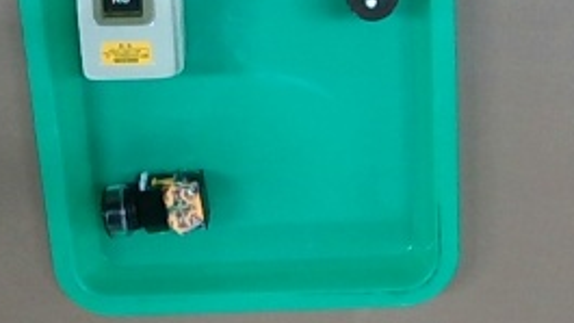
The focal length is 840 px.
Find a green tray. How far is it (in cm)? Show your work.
Position in the image: (317, 115)
Endpoints: (28, 57), (454, 34)
Size in pixels = sqrt((454 - 28)**2 + (57 - 34)**2) = 427 px
Physical size ~ 26.0 cm
Depth = focal length * physical size / size in pixels = 840 * 26.0 / 427 = 51.1 cm
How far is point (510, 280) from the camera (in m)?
0.564
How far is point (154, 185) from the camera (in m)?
0.545
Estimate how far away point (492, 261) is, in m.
0.562
